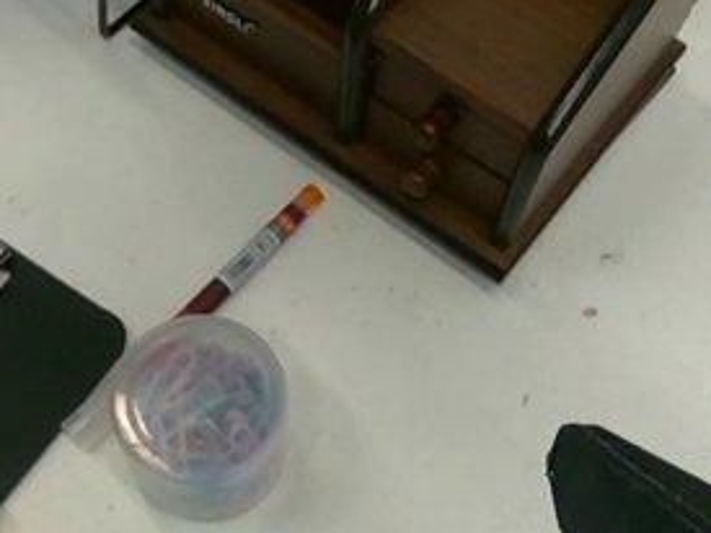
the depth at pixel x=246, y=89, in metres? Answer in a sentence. From the lens, pixel x=246, y=89 is about 0.428 metres away.
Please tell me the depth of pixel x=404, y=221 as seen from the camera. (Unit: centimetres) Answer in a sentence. Measured from the camera, pixel x=404, y=221 is 42.6 centimetres away.
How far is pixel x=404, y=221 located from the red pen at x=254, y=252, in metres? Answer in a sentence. Going straight from pixel x=404, y=221 to the red pen at x=254, y=252 covers 0.064 metres.
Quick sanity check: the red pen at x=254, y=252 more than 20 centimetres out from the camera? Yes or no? Yes.
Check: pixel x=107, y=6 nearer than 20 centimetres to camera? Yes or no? No.
